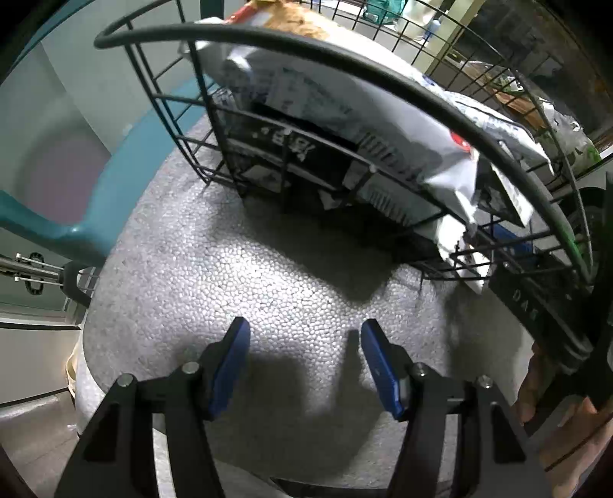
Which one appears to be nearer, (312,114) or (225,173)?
(312,114)

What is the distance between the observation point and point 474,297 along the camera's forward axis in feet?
0.519

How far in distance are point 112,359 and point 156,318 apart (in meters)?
0.049

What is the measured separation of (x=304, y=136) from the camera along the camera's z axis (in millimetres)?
66

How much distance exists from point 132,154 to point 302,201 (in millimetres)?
213

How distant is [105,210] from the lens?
0.178 m

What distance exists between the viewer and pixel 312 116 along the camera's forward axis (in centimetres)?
6.4

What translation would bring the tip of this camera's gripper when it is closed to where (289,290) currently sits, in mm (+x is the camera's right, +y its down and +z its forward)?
(-8, -18, 5)

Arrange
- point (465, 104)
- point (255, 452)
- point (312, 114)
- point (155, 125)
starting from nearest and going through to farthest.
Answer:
point (312, 114), point (465, 104), point (255, 452), point (155, 125)

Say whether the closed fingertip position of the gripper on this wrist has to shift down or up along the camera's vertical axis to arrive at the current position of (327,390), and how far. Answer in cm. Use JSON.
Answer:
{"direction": "down", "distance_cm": 4.3}

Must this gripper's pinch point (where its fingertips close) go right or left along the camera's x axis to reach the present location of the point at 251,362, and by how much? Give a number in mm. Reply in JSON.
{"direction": "left", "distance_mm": 30}

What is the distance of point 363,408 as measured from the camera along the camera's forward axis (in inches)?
4.96

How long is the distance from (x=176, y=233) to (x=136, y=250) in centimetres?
3.0

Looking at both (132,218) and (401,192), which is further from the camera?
(132,218)

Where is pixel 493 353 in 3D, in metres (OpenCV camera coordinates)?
(0.174, 0.084, 0.151)

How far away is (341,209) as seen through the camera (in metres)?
0.152

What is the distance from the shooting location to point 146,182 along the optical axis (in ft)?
0.634

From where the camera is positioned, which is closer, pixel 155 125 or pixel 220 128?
pixel 220 128

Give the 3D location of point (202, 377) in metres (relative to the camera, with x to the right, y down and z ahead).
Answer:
(-0.036, 0.042, 0.072)

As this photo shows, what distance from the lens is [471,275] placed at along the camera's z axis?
159 millimetres

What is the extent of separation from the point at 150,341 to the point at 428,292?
0.187 m

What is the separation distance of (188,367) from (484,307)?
0.216 meters

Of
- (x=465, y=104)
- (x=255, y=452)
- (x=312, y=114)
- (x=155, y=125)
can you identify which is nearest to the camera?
(x=312, y=114)

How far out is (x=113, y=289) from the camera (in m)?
0.115

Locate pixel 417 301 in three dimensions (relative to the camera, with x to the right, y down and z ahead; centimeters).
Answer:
(7.9, 2.8, 14.8)

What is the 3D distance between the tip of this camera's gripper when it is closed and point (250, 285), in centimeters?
3.7

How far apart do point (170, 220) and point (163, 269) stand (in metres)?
0.032
